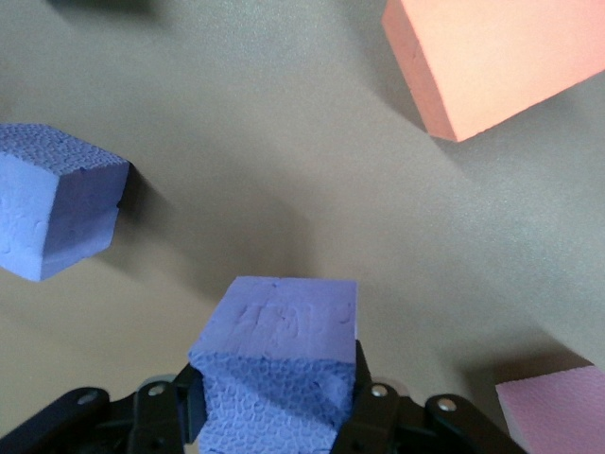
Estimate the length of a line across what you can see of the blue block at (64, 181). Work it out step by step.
True span: about 7.8 cm
Opposite edges: (64, 133), (64, 268)
Apparent span = 268 - 133 = 135 px
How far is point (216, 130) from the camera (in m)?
0.206
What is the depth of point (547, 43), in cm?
12.5
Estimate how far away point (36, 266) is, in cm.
17.9
